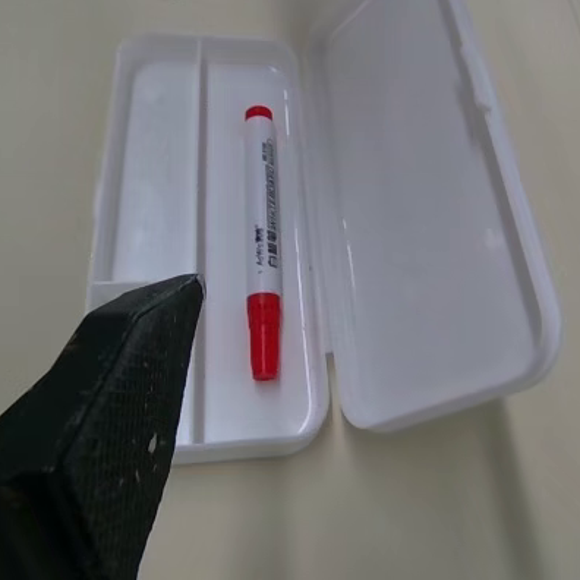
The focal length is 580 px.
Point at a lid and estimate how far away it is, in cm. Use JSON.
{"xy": [438, 320], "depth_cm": 18.8}
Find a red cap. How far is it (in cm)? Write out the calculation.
Location: (265, 302)
Endpoints: (264, 293), (264, 380)
Span in the image = 380 − 293 = 87 px
True span ≈ 3.4 cm
Distance = focal length × true span ÷ span in the image = 580 × 3.4 ÷ 87 = 22.7 cm
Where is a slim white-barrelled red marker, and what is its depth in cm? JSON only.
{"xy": [262, 261], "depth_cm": 24.0}
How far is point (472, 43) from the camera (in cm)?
20.5
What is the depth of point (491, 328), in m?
0.170
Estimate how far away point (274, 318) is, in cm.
22.7
